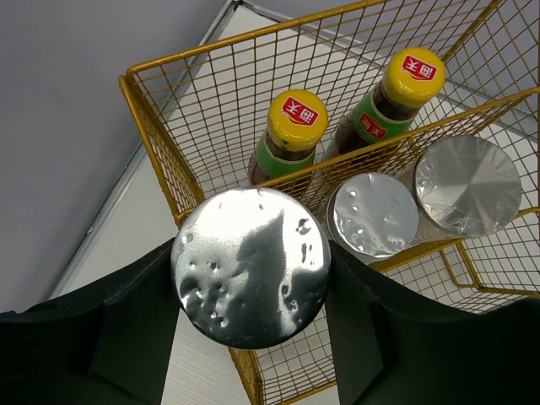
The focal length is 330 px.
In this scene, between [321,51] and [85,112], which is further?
[321,51]

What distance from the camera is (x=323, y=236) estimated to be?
116 mm

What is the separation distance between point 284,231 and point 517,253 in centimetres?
41.0

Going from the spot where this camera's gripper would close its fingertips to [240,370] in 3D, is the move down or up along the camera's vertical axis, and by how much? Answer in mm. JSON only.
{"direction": "down", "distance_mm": 107}

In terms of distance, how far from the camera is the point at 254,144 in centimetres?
40.9

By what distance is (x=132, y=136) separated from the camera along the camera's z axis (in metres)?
0.429

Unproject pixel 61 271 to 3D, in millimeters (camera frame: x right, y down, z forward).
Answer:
(-248, 77, 395)

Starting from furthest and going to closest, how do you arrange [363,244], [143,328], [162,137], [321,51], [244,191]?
[321,51] → [162,137] → [363,244] → [244,191] → [143,328]

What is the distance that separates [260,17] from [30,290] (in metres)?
0.458

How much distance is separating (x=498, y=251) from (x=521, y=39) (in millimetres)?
242

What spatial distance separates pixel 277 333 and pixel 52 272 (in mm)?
388

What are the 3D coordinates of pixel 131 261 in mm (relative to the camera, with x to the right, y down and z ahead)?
(-157, 63, 381)

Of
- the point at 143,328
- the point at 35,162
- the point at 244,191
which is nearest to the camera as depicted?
the point at 143,328

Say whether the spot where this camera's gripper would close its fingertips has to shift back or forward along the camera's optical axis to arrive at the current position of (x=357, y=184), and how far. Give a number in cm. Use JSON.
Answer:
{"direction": "forward", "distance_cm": 6.5}

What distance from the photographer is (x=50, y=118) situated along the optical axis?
0.980ft

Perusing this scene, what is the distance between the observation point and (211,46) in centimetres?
17.8

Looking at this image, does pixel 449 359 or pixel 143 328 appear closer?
pixel 449 359

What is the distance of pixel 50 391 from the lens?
0.061m

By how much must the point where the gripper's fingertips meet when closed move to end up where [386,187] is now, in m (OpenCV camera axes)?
(0.084, -0.030, 0.066)

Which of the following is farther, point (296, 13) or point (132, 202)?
point (296, 13)

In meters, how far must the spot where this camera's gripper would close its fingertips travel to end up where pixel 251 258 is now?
0.039

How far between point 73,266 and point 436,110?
0.497m

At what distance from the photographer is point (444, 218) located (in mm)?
209

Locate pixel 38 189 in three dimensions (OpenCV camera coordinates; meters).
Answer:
(-0.227, -0.019, 0.325)

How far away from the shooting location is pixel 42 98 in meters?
0.281

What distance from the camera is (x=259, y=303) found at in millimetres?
107

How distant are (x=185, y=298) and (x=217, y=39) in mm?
434
